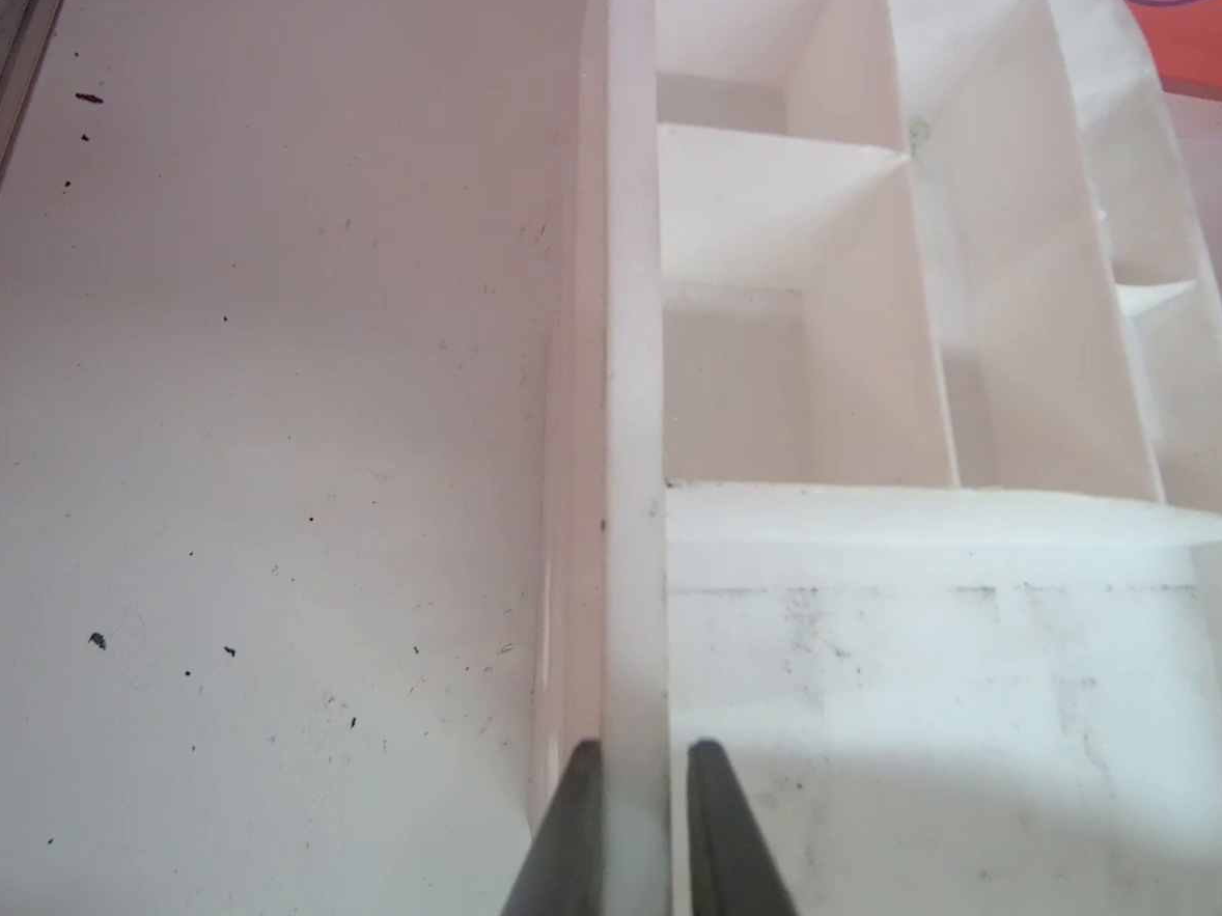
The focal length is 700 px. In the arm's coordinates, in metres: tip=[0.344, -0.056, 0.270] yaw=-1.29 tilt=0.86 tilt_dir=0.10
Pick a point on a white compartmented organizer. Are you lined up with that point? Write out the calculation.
White compartmented organizer: at (938, 360)
Going straight down, the gripper lands at: (649, 783)
Gap right in the image ≈ 0.063 m
Gap up in the image ≈ 0.069 m
Image right, in the arm's axes = (cos(yaw), sin(yaw)) = (cos(-1.29), sin(-1.29)) = (0.277, -0.961)
Image up, in the arm's axes = (-sin(yaw), cos(yaw)) = (0.961, 0.277)
Move = gap right × image right + gap up × image up = 0.063 × (0.277, -0.961) + 0.069 × (0.961, 0.277) = (0.084, -0.041) m
Goal = tip + move = (0.344, -0.056) + (0.084, -0.041) = (0.428, -0.097) m
Length of the move = √(0.084² + (-0.041)²) = 0.093 m
Lined up (within 0.02 m)? 0.093 ≥ 0.02, so no
